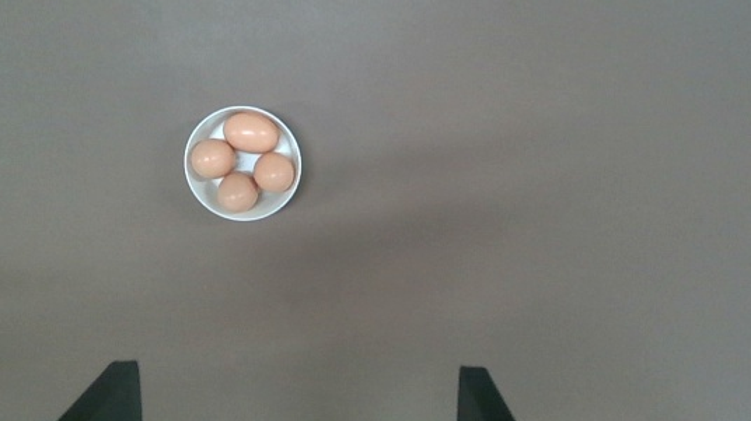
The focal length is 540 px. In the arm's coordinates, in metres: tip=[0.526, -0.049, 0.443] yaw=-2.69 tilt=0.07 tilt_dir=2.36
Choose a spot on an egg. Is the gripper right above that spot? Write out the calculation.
Egg: pixel (250, 130)
Going straight down, the gripper lands at: (316, 162)
Error right in the image: about -0.066 m
Error up in the image: about 0.040 m
Image right, in the arm's axes = (cos(yaw), sin(yaw)) = (cos(-2.69), sin(-2.69)) = (-0.900, -0.436)
Image up, in the arm's axes = (-sin(yaw), cos(yaw)) = (0.436, -0.900)
Move = error right * image right + error up * image up = -0.066 * (-0.900, -0.436) + 0.040 * (0.436, -0.900) = (0.077, -0.007) m
New position = tip + move = (0.526, -0.049) + (0.077, -0.007) = (0.603, -0.056) m
Length of the move = sqrt(0.077^2 + (-0.007)^2) = 0.077 m
Lined up (within 0.02 m)? 0.077 >= 0.02, so no
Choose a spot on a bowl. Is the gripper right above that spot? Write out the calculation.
Bowl: pixel (210, 129)
Going straight down, the gripper lands at: (316, 162)
Error right in the image: about -0.111 m
Error up in the image: about 0.040 m
Image right, in the arm's axes = (cos(yaw), sin(yaw)) = (cos(-2.69), sin(-2.69)) = (-0.900, -0.436)
Image up, in the arm's axes = (-sin(yaw), cos(yaw)) = (0.436, -0.900)
Move = error right * image right + error up * image up = -0.111 * (-0.900, -0.436) + 0.040 * (0.436, -0.900) = (0.117, 0.012) m
New position = tip + move = (0.526, -0.049) + (0.117, 0.012) = (0.643, -0.037) m
Length of the move = sqrt(0.117^2 + 0.012^2) = 0.118 m
Lined up (within 0.02 m)? 0.118 >= 0.02, so no
